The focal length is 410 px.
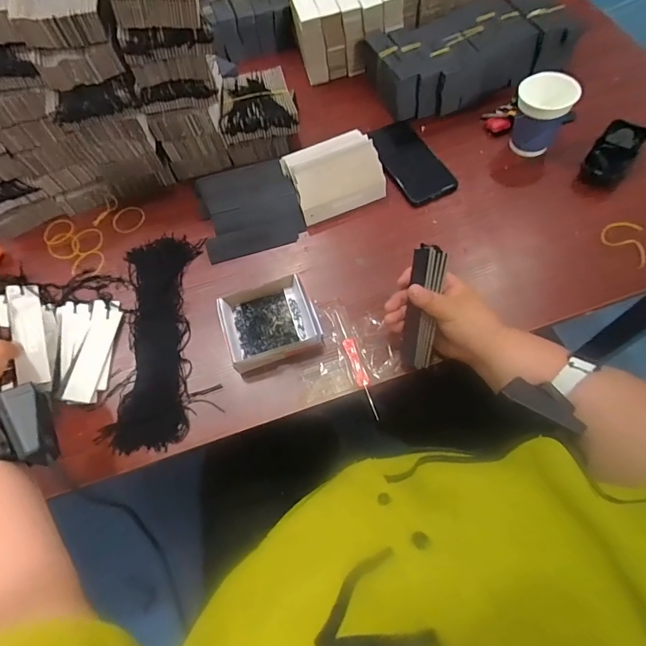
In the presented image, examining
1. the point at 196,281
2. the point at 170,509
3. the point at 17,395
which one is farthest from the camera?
the point at 196,281

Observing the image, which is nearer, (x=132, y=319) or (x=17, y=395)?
(x=17, y=395)

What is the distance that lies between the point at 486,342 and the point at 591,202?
32.5cm

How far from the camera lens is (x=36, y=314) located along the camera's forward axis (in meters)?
0.501

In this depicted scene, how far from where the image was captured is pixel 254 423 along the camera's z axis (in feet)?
1.587

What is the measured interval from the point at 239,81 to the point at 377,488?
1.987 feet

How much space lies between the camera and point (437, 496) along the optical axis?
304mm

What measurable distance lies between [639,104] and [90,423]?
35.37 inches

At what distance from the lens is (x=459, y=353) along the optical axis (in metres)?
0.468

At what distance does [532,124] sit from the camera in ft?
1.872

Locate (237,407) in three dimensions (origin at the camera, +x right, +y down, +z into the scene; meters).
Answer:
(-0.102, 0.102, 0.494)

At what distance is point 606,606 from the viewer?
0.662 ft

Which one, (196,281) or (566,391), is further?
(196,281)

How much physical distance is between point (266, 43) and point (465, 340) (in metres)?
0.690

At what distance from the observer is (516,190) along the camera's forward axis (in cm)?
62.4

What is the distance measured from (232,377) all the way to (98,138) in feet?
1.246

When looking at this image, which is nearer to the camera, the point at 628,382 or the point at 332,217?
the point at 628,382

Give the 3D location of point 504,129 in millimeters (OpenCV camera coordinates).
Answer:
(277, -295, 627)

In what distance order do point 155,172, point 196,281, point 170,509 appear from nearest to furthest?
point 170,509 → point 196,281 → point 155,172

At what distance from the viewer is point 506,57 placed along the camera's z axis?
24.41 inches

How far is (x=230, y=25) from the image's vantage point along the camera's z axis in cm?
74.1

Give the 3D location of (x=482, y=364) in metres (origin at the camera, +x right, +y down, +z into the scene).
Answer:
(0.174, 0.045, 0.450)

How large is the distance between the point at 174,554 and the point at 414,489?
0.332 meters
